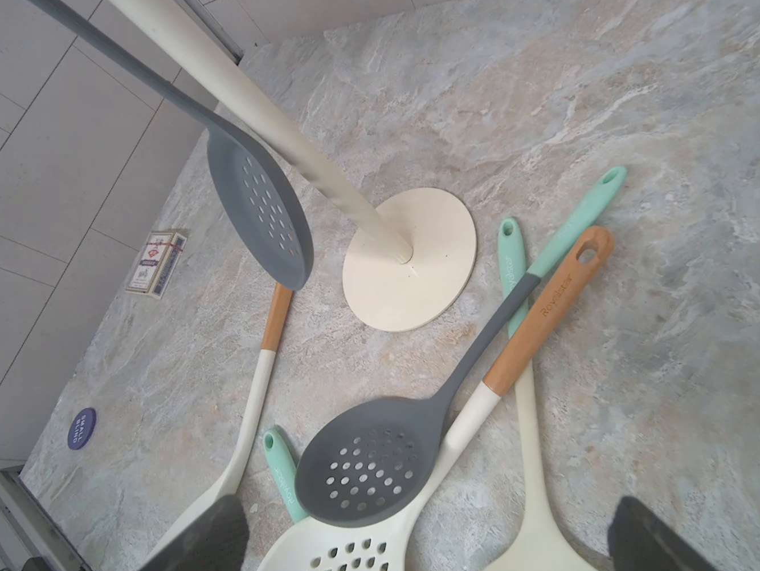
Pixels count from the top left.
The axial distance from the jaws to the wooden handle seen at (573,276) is 0.173 m.
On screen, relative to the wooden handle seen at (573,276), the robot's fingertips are lower.
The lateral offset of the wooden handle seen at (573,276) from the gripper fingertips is 0.097 m right.
